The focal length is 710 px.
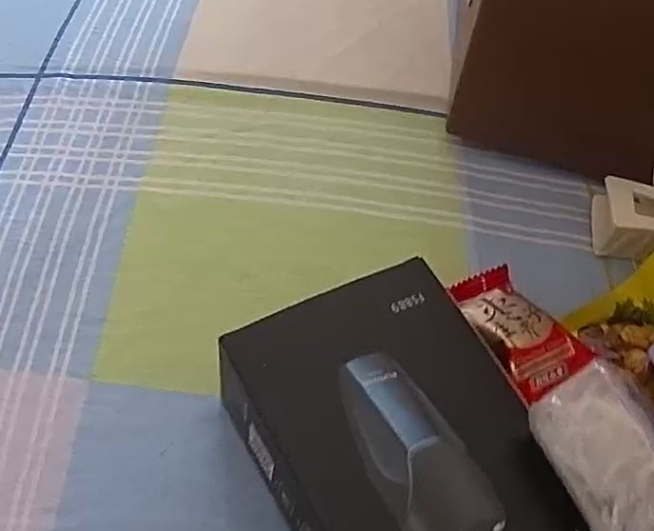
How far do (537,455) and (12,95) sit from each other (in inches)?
12.21

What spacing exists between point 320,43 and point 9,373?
24.6 cm

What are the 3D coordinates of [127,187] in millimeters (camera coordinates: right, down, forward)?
(-91, -37, 317)

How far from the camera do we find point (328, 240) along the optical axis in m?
0.312

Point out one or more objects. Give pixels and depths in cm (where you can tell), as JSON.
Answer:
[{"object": "black box", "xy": [369, 453], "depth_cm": 20.5}, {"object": "clear wrapped pack", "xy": [607, 462]}, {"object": "red packet", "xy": [522, 339], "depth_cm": 25.7}]

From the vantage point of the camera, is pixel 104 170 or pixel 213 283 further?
pixel 104 170

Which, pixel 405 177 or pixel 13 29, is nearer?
pixel 405 177

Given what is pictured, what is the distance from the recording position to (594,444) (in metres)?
0.188

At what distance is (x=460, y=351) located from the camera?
23.0 centimetres

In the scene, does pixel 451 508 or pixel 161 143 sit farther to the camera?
pixel 161 143

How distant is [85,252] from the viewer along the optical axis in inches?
11.60

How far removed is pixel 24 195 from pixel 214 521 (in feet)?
0.585

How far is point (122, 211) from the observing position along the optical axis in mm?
309

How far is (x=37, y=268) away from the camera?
287 millimetres

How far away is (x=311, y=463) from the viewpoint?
0.202m

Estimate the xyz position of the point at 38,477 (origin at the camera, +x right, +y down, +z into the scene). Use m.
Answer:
(-0.104, 0.075, 0.233)

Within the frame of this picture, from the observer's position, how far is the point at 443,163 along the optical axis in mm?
347

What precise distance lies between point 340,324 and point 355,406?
30 mm
